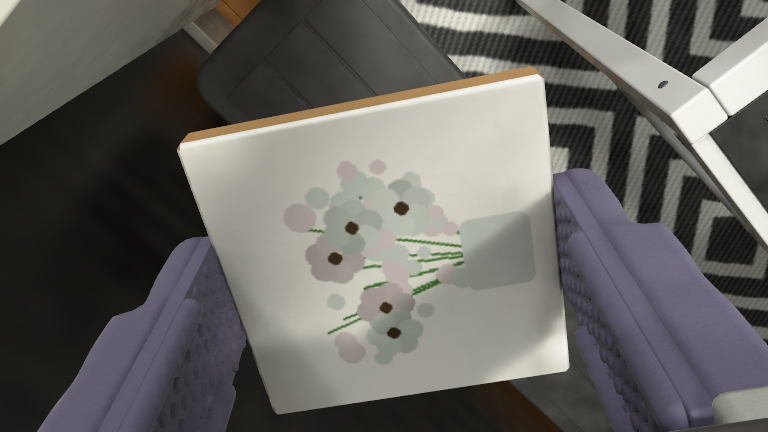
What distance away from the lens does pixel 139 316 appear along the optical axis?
0.12 m

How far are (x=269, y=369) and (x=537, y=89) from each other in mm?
94

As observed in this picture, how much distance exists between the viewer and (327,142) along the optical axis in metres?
0.13

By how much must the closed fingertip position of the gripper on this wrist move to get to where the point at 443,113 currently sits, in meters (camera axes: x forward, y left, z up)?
(-0.023, -0.011, 0.030)

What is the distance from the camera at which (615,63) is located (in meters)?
0.63

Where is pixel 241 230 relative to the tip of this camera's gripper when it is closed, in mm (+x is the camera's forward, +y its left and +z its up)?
(-11, 34, 6)

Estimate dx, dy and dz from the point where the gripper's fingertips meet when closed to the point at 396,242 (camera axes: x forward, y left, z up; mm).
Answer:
(-9, -1, 3)

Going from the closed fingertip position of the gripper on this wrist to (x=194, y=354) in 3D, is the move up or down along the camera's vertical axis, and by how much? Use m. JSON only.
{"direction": "down", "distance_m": 0.018}

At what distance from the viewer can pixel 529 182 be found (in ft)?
0.45

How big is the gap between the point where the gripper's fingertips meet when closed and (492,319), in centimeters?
2.9

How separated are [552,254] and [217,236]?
0.08 m

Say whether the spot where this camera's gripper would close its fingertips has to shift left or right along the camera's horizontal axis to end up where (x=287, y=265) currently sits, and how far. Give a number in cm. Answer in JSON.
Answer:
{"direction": "left", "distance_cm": 2.4}

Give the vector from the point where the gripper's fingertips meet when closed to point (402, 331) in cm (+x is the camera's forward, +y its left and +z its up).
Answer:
(0.2, -0.3, -1.9)

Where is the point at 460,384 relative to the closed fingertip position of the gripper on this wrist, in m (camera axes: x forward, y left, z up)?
(0.009, -0.018, -0.034)

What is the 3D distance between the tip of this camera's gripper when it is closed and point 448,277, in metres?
0.01

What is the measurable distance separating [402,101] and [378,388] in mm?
76

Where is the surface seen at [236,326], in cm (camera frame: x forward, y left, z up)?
(15.1, 3.5, -2.6)

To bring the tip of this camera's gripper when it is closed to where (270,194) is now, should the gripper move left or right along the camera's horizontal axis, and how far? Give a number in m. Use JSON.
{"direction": "left", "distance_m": 0.026}

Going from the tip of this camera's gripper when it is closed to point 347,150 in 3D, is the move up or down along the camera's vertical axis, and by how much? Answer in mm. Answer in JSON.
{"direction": "up", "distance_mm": 23}

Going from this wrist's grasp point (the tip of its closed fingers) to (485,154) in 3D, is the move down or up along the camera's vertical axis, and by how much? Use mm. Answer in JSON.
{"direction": "up", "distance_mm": 22}
